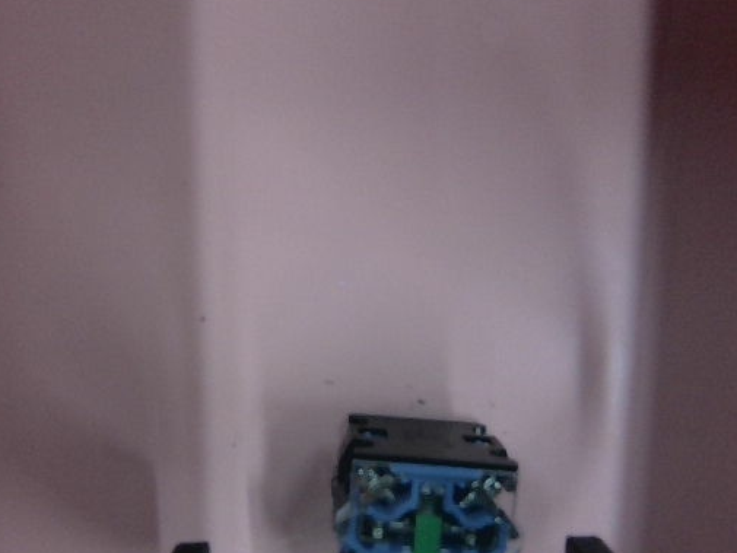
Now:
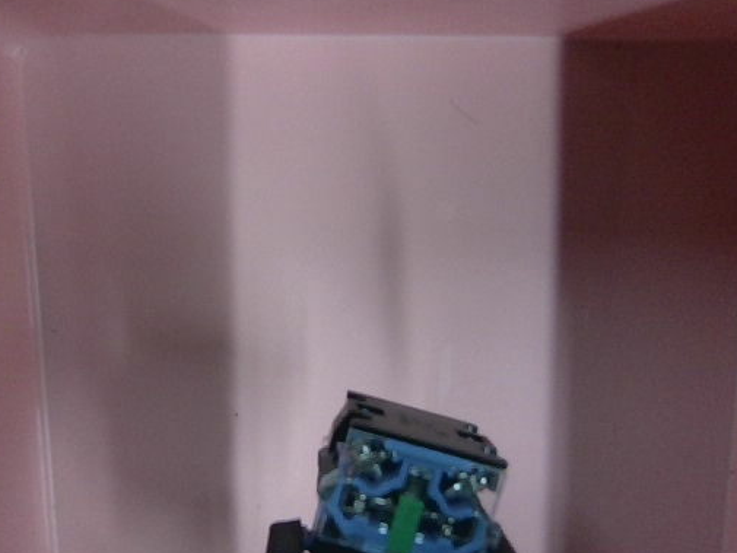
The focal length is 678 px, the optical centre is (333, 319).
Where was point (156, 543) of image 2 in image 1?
[99, 492]
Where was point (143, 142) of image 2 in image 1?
out of view
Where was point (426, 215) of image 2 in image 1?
[466, 35]
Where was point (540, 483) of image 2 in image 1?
[615, 414]
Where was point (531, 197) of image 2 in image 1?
[614, 11]
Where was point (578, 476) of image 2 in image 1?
[667, 404]
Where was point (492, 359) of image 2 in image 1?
[554, 243]
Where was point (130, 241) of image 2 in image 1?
[52, 72]
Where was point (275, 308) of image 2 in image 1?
[255, 169]
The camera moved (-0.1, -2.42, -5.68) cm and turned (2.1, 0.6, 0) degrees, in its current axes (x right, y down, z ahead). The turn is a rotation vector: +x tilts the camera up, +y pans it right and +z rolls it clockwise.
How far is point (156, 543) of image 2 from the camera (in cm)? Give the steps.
Match in image 1: (99, 492)
Lens distortion: small
Corrected for the turn = (99, 492) rotated by (-2.1, -0.6, 0) degrees = (89, 519)
Disparity in x = 89 − 156 = -67 px
Pixels from centre = 89 − 333 = -244 px
Depth = (focal length × move right − pixels from centre × move ahead) / disparity = (678 × (-0.1) − (-244) × (-5.68)) / (-67) = (-67.8 − 1385.92) / (-67) = -1453.72 / (-67) = 21.7 cm
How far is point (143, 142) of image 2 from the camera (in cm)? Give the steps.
Match in image 1: out of view, so can't triangulate
Estimated depth ≈ 20.0 cm
